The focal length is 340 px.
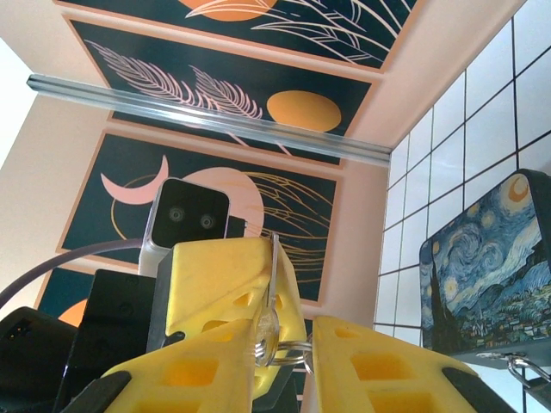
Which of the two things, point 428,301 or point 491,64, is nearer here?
point 428,301

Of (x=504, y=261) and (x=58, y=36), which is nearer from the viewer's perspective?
(x=504, y=261)

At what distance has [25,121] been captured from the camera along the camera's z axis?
2.881ft

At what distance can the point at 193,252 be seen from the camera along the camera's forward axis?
4.64 inches

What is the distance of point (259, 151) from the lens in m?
0.887

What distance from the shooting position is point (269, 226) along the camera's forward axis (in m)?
0.831

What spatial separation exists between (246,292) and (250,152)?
0.800 metres

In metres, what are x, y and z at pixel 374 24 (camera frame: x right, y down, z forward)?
(0.160, -0.297, 0.540)

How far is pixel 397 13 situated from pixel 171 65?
470 mm

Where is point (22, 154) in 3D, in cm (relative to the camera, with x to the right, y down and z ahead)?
(-63.9, -14.1, 85.2)

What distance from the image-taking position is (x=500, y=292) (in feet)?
0.838

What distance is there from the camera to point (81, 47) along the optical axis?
74.6cm

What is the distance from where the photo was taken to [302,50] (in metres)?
0.625

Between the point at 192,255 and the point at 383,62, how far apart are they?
0.611m

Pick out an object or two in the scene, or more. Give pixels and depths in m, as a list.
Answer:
- key (269, 333): 0.112 m

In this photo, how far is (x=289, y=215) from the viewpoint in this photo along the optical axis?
0.841 meters

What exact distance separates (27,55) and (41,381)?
0.929 meters

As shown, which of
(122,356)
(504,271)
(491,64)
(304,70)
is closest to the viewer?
(122,356)
